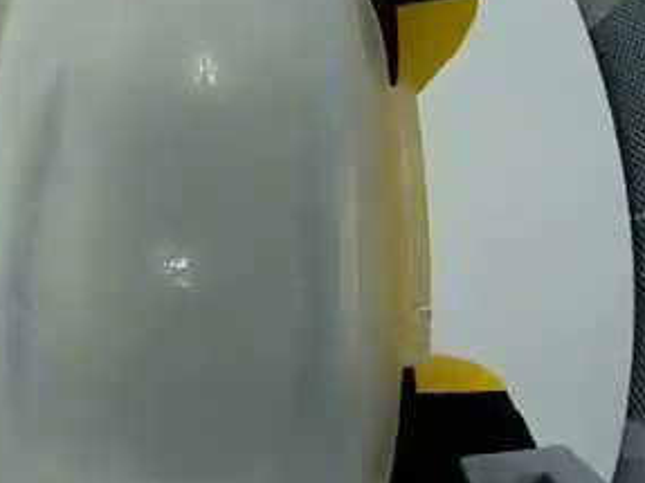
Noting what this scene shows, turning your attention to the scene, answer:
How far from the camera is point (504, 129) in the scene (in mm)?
198

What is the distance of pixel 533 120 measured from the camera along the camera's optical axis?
8.04 inches

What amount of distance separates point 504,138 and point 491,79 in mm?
28

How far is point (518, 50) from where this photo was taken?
0.688 feet

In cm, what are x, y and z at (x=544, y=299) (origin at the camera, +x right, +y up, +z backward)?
(9.8, -2.9, -19.1)

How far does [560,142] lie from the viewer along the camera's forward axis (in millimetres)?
206

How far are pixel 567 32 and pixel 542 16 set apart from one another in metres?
0.019

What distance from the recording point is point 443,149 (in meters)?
0.188

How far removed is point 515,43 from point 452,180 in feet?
0.283

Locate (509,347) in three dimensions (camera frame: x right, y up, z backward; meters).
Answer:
(0.079, -0.045, -0.183)

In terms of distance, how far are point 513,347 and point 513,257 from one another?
0.036 meters

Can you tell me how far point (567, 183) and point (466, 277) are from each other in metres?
0.074

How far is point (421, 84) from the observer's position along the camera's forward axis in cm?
12.1

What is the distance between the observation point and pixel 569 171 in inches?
8.07

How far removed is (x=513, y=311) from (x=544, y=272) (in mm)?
23

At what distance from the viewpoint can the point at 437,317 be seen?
176 mm

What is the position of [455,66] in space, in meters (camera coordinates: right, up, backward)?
(0.063, 0.072, -0.198)

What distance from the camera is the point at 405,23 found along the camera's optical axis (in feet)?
0.337
